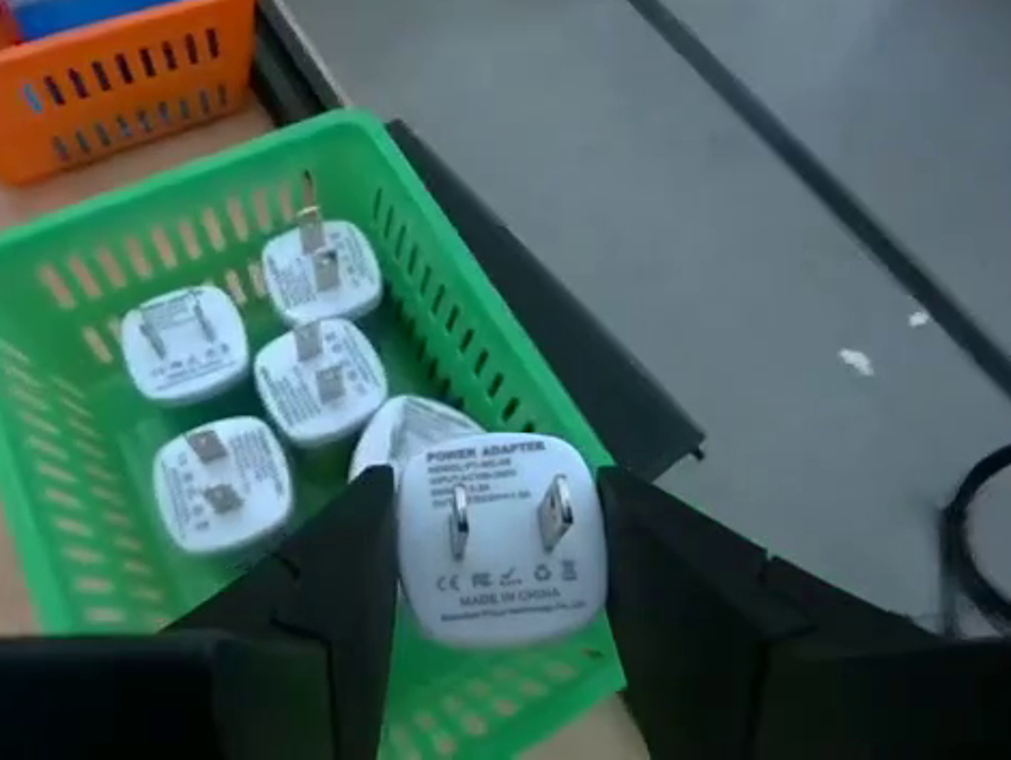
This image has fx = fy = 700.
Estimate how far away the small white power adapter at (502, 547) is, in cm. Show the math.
Actual size: about 2.8 cm
Endpoints: (502, 433), (502, 646)
Apparent size = 646 - 433 = 213 px
Depth = focal length * actual size / apparent size = 700 * 2.8 / 213 = 9.2 cm
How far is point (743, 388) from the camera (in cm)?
106.2
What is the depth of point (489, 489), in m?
0.094
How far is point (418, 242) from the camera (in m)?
0.179
